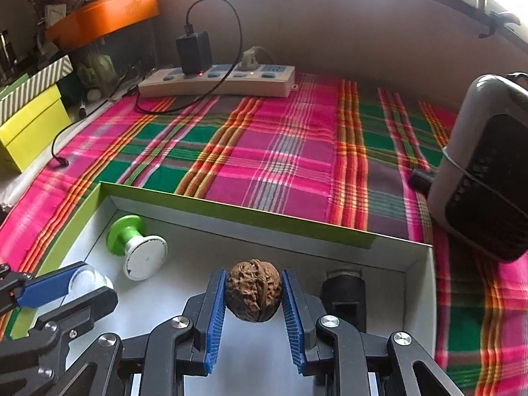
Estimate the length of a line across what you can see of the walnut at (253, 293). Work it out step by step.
Actual size ~ 3.1 cm
Edges: (253, 258), (253, 322)
Apparent size = 322 - 258 = 64 px
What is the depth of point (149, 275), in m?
0.15
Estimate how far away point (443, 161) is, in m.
0.14
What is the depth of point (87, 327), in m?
0.10
